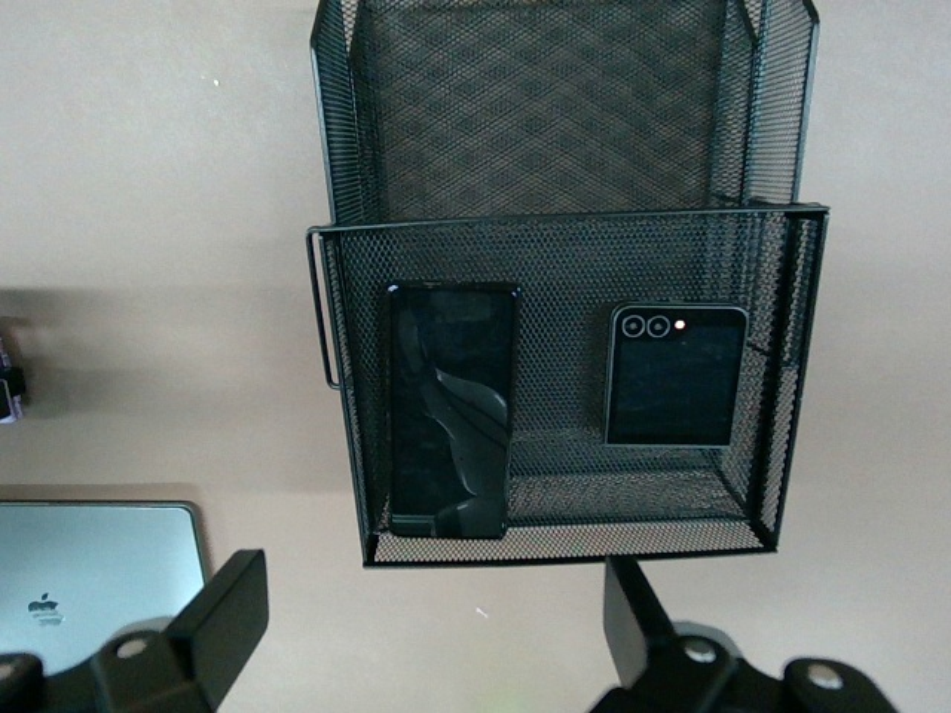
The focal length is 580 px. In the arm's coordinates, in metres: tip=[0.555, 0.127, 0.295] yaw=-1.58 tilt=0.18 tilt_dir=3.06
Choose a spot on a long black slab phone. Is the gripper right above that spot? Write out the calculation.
Long black slab phone: pixel (450, 410)
Going straight down, the gripper lands at: (460, 382)
Gap right in the picture ≈ -0.006 m
Gap up in the picture ≈ -0.017 m
Picture right, in the arm's axes = (cos(yaw), sin(yaw)) = (cos(-1.58), sin(-1.58)) = (-0.009, -1.000)
Picture up, in the arm's axes = (-sin(yaw), cos(yaw)) = (1.000, -0.009)
Move = gap right · picture right + gap up · picture up = -0.006 · (-0.009, -1.000) + (-0.017) · (1.000, -0.009) = (-0.017, 0.006) m
New position = tip + move = (0.555, 0.127) + (-0.017, 0.006) = (0.538, 0.133) m
Length of the move = √((-0.017)² + 0.006²) = 0.018 m
Lined up (within 0.02 m)? 0.018 < 0.02, so yes
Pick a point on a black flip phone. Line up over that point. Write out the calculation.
Black flip phone: pixel (675, 376)
Going straight down, the gripper lands at: (460, 382)
Gap right in the picture ≈ 0.116 m
Gap up in the picture ≈ 0.004 m
Picture right, in the arm's axes = (cos(yaw), sin(yaw)) = (cos(-1.58), sin(-1.58)) = (-0.009, -1.000)
Picture up, in the arm's axes = (-sin(yaw), cos(yaw)) = (1.000, -0.009)
Move = gap right · picture right + gap up · picture up = 0.116 · (-0.009, -1.000) + 0.004 · (1.000, -0.009) = (0.003, -0.116) m
New position = tip + move = (0.555, 0.127) + (0.003, -0.116) = (0.558, 0.011) m
Length of the move = √(0.003² + (-0.116)²) = 0.116 m
Lined up to begin with (within 0.02 m)? 0.116 ≥ 0.02, so no
